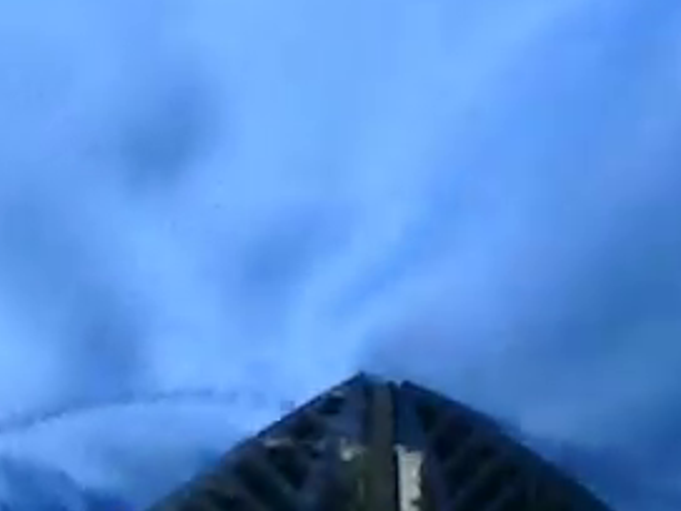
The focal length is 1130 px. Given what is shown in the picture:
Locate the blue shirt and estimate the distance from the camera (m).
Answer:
(506, 6), 0.103 m

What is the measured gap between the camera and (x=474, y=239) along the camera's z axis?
115 millimetres

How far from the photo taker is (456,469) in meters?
0.113

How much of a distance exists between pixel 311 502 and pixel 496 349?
2.6 cm

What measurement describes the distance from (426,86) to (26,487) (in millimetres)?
69

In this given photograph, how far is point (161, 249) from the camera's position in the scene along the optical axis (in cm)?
12.2

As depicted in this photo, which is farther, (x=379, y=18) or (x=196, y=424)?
(x=196, y=424)

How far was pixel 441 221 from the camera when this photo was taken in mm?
115

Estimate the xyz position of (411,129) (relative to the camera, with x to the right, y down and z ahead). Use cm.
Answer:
(0.7, -1.2, 11.2)

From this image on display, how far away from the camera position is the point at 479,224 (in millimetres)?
114

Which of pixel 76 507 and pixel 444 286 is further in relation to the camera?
pixel 76 507

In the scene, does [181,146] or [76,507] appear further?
[76,507]

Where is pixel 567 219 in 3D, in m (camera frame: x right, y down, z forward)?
(0.023, -0.004, 0.112)

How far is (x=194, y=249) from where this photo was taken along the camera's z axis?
0.398 feet

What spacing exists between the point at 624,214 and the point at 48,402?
0.225ft

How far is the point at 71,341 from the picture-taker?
13.0 centimetres

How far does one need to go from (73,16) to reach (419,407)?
0.052 metres

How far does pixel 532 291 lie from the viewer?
0.116 metres
